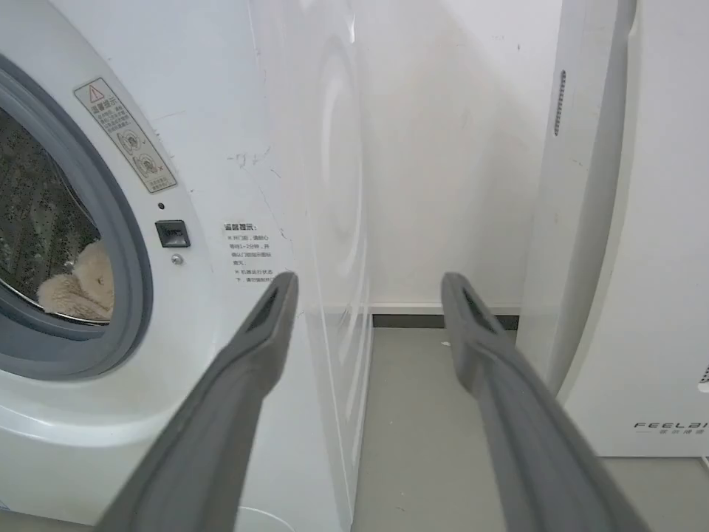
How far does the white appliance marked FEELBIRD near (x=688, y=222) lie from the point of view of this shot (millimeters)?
About 352 millimeters.
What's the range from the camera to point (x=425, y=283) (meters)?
About 0.853 meters.
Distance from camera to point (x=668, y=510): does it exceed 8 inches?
Yes.
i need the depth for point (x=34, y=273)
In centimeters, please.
About 50.2 centimeters.
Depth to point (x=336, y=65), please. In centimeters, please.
About 42.9 centimeters.
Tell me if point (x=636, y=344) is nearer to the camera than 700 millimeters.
Yes.
